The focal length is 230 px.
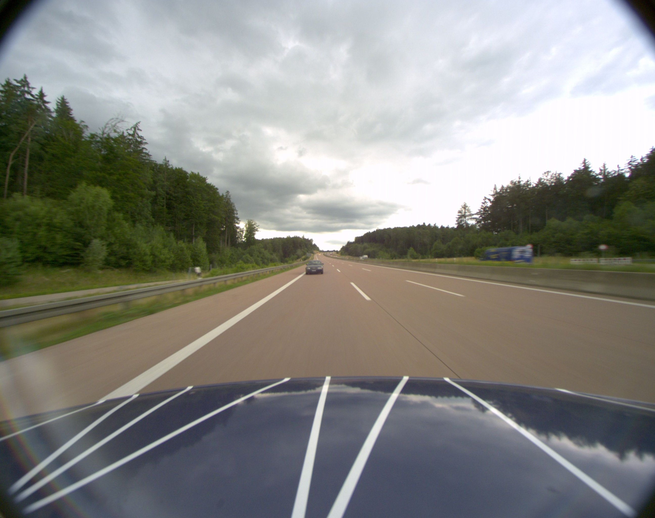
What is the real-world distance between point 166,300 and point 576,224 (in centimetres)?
8571

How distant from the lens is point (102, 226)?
106 ft

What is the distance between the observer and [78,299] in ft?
71.0

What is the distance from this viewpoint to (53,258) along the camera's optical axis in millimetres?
26577

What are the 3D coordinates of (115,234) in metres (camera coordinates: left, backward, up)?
(30.94, -33.44, 3.89)

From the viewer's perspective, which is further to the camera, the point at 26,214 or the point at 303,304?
the point at 26,214

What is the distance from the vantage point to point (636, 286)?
23.8 ft

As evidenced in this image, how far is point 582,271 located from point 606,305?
3.41 m

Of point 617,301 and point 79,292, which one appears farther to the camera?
point 79,292

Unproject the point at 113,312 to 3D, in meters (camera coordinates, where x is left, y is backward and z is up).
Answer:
(6.04, -6.46, -1.44)

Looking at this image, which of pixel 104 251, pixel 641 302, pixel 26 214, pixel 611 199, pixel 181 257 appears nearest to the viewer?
pixel 641 302

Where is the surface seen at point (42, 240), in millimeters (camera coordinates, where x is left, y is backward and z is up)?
(31253, -25125, 2287)

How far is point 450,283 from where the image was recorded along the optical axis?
13539 mm

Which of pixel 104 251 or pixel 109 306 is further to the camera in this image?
pixel 104 251

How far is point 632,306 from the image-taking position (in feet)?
22.0

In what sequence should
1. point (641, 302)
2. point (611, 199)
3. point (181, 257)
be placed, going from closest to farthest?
point (641, 302)
point (181, 257)
point (611, 199)

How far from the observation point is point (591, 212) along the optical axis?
247ft

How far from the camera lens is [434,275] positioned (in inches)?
742

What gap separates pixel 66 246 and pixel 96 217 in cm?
601

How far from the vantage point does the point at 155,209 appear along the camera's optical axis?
64.7 metres

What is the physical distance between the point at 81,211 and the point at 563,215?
404ft

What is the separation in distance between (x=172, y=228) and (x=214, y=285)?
231 feet

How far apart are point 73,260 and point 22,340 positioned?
37.7 metres
